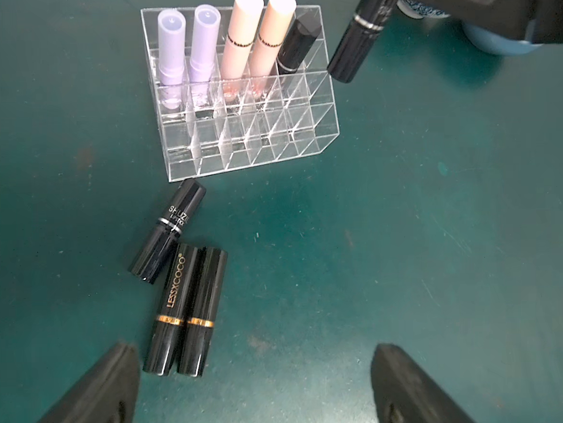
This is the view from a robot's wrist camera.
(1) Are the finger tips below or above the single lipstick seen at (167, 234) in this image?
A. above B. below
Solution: B. below
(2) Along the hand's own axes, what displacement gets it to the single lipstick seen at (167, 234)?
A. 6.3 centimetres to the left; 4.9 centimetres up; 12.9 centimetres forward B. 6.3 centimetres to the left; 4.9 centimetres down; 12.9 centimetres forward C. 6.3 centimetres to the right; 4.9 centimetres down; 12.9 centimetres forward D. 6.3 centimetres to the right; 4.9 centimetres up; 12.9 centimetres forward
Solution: B. 6.3 centimetres to the left; 4.9 centimetres down; 12.9 centimetres forward
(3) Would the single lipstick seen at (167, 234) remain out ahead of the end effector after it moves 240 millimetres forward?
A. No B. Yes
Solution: A. No
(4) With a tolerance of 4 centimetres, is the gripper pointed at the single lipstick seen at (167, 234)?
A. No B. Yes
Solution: A. No
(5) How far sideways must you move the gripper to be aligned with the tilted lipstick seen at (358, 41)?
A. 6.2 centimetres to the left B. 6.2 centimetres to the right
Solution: B. 6.2 centimetres to the right
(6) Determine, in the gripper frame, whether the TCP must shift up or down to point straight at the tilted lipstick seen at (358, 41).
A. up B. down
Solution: A. up
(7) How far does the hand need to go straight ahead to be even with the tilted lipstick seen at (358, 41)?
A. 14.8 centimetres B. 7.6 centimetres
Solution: A. 14.8 centimetres
